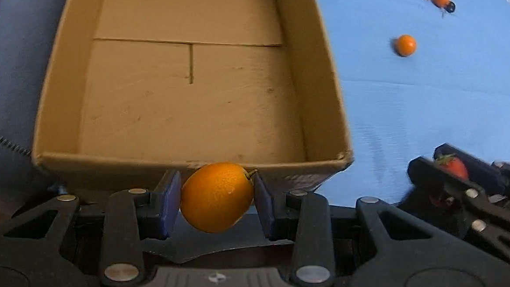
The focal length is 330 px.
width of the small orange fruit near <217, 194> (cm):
3.3
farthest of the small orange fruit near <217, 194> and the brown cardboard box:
brown cardboard box
